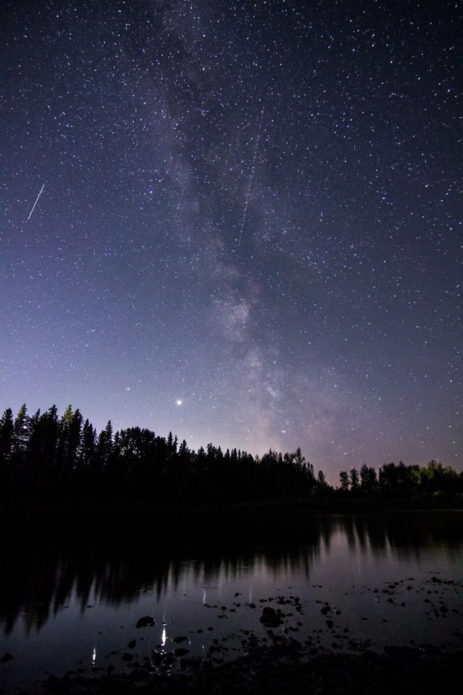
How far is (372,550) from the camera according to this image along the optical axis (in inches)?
1351

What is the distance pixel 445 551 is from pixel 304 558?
1531cm

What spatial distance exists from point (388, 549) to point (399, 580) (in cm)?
1517

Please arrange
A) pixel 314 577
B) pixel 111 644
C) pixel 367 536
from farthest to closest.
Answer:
pixel 367 536 > pixel 314 577 > pixel 111 644

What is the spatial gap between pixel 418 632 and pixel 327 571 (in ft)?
40.2

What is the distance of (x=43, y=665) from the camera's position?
10016mm

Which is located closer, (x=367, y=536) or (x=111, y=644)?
(x=111, y=644)

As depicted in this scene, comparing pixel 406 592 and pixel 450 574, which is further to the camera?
pixel 450 574

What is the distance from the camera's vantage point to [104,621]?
13688 millimetres

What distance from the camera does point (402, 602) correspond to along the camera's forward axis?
1689 centimetres

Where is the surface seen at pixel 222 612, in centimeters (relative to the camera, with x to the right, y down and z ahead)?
(-42, 1182, 1514)

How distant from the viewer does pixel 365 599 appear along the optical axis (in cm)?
1762

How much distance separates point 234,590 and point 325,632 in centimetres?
773

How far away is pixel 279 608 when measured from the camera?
51.1 ft

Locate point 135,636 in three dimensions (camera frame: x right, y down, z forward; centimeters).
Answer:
(-345, 1042, 1223)

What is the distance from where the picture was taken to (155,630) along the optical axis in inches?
506

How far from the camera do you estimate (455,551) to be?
1302 inches

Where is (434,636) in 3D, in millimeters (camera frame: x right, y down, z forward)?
(7557, 10742, 12617)

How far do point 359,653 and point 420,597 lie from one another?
9641 mm

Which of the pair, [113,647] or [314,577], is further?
[314,577]

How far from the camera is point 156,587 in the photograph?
19000 millimetres

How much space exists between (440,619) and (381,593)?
4.79 metres

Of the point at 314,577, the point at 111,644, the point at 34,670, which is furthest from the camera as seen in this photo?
the point at 314,577
